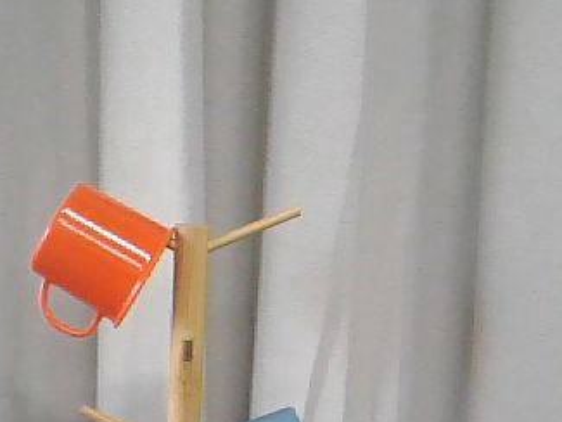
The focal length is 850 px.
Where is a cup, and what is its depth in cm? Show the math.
Pixel: (99, 251)
Edge pixels: (42, 240), (138, 291)
Size in the image = sqrt((138 - 42)^2 + (291 - 240)^2) = 109 px
True size ≈ 6.5 cm
Distance = focal length * true size / size in the image = 850 * 6.5 / 109 = 50.7 cm
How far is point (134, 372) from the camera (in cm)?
70.4
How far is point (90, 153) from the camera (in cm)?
69.5
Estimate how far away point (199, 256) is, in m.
0.522
